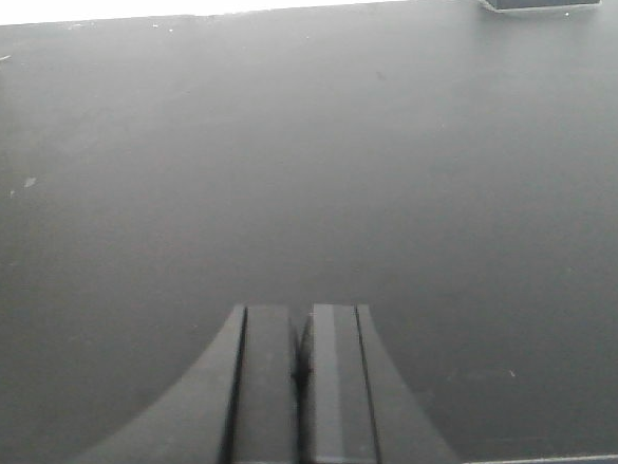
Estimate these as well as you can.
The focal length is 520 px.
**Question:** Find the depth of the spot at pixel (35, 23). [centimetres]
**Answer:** Around 82.8 centimetres

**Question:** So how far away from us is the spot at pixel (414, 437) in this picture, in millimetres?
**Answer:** Around 76 millimetres

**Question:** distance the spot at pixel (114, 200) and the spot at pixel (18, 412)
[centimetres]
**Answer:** Around 18.4 centimetres

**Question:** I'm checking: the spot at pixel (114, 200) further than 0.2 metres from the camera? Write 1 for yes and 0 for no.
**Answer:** 1

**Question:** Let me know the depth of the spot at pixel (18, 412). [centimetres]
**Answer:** Around 26.0 centimetres

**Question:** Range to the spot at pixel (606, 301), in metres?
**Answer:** Around 0.293 metres

